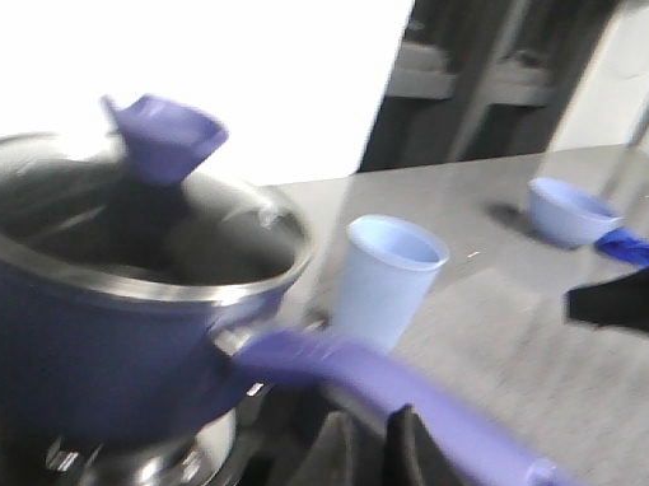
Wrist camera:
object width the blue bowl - 0.11 m
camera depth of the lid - 0.29 m
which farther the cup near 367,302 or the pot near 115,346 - the cup
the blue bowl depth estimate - 0.87 m
